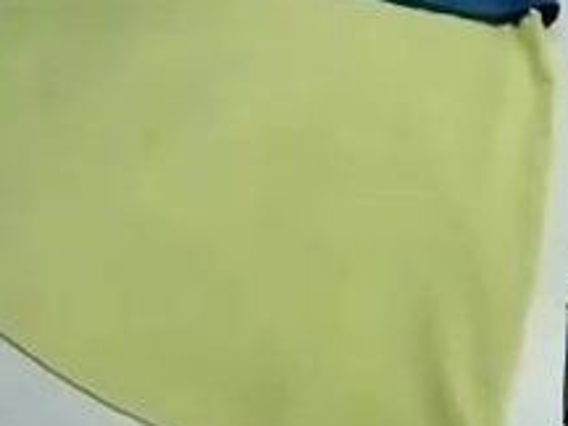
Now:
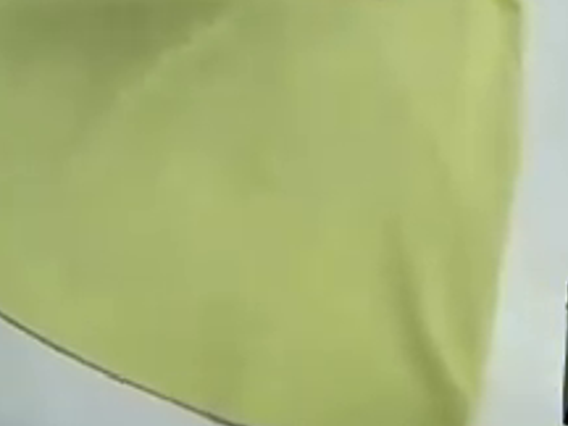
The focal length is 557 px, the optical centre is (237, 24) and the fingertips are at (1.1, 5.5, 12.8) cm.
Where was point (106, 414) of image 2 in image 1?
out of view
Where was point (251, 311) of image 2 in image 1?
[276, 362]
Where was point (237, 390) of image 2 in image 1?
out of view
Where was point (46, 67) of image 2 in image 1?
[77, 103]
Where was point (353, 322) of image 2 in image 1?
[373, 371]
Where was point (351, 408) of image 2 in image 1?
out of view
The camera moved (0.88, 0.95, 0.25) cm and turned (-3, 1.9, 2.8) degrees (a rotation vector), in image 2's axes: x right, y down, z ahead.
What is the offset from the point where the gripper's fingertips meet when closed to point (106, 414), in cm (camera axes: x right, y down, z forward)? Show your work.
In image 1: out of view, so can't triangulate
Estimated depth ~ 14.5 cm
Right of the camera ~ -4.3 cm
Down from the camera ~ 12.7 cm
Offset = (right, down, depth) - fingertips = (-4.3, 12.7, 14.5) - (1.1, 5.5, 12.8) = (-5.4, 7.2, 1.7) cm
If I closed now, would that point be between the fingertips? no
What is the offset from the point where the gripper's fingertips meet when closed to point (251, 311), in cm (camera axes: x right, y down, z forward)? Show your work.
In image 1: (276, 362)
Lens distortion: too large to triangulate
Estimated depth ~ 16.6 cm
Right of the camera ~ 0.5 cm
Down from the camera ~ 9.4 cm
Offset = (right, down, depth) - fingertips = (0.5, 9.4, 16.6) - (1.1, 5.5, 12.8) = (-0.6, 3.9, 3.8) cm
If I closed now, would that point be between the fingertips? no
